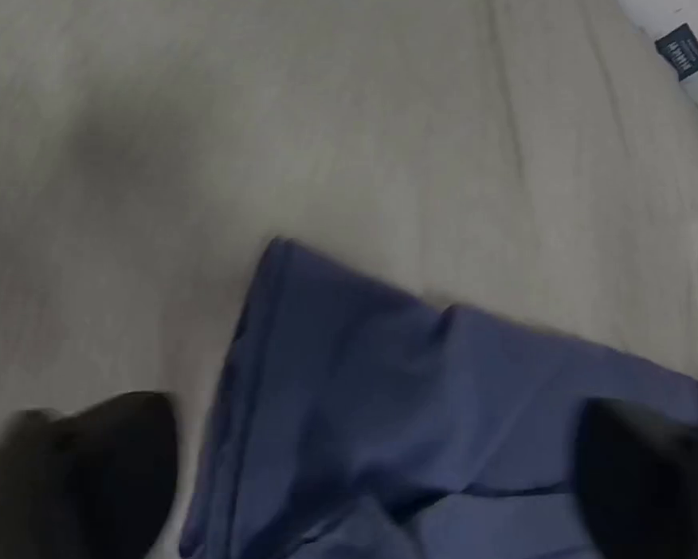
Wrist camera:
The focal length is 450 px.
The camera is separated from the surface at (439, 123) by 9.7 in.
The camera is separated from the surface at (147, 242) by 5.8 in.
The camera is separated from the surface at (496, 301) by 9.5 in.
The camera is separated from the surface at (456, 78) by 10.6 in.
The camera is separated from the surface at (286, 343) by 6.5 in.
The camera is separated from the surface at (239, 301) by 6.4 in.
